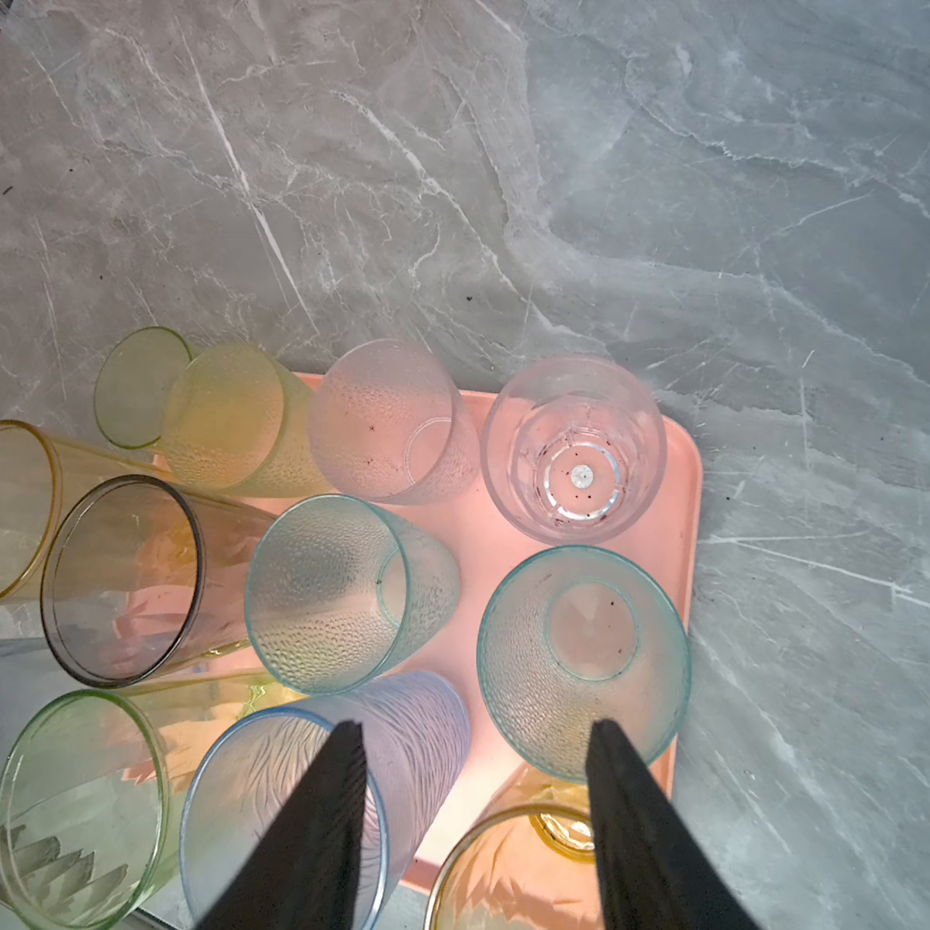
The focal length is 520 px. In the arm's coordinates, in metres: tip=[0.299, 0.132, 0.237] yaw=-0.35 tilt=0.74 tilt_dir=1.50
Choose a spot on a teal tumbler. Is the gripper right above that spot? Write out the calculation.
Teal tumbler: at (578, 652)
Spot straight below the gripper: (559, 668)
Gap right in the image ≈ 0.007 m
Gap up in the image ≈ 0.006 m
Image right, in the arm's axes = (cos(yaw), sin(yaw)) = (cos(-0.35), sin(-0.35)) = (0.939, -0.343)
Image up, in the arm's axes = (-sin(yaw), cos(yaw)) = (0.343, 0.939)
Move = gap right * image right + gap up * image up = 0.007 * (0.939, -0.343) + 0.006 * (0.343, 0.939) = (0.009, 0.003) m
Target = tip + move = (0.299, 0.132) + (0.009, 0.003) = (0.308, 0.135) m
Distance to move = sqrt(0.009^2 + 0.003^2) = 0.009 m
Lined up (within 0.02 m)? 0.009 < 0.02, so yes
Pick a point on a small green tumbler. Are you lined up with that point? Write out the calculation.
Small green tumbler: at (136, 388)
Spot straight below the gripper: (559, 668)
Gap right in the image ≈ -0.261 m
Gap up in the image ≈ 0.139 m
Image right, in the arm's axes = (cos(yaw), sin(yaw)) = (cos(-0.35), sin(-0.35)) = (0.939, -0.343)
Image up, in the arm's axes = (-sin(yaw), cos(yaw)) = (0.343, 0.939)
Move = gap right * image right + gap up * image up = -0.261 * (0.939, -0.343) + 0.139 * (0.343, 0.939) = (-0.197, 0.220) m
Target = tip + move = (0.299, 0.132) + (-0.197, 0.220) = (0.102, 0.352) m
Distance to move = sqrt((-0.197)^2 + 0.220^2) = 0.295 m
Lined up (within 0.02 m)? 0.295 >= 0.02, so no
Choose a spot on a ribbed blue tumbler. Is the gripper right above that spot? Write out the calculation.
Ribbed blue tumbler: at (251, 774)
Spot straight below the gripper: (559, 668)
Gap right in the image ≈ -0.115 m
Gap up in the image ≈ -0.037 m
Image right, in the arm's axes = (cos(yaw), sin(yaw)) = (cos(-0.35), sin(-0.35)) = (0.939, -0.343)
Image up, in the arm's axes = (-sin(yaw), cos(yaw)) = (0.343, 0.939)
Move = gap right * image right + gap up * image up = -0.115 * (0.939, -0.343) + (-0.037) * (0.343, 0.939) = (-0.121, 0.005) m
Target = tip + move = (0.299, 0.132) + (-0.121, 0.005) = (0.178, 0.137) m
Distance to move = sqrt((-0.121)^2 + 0.005^2) = 0.121 m
Lined up (within 0.02 m)? 0.121 >= 0.02, so no
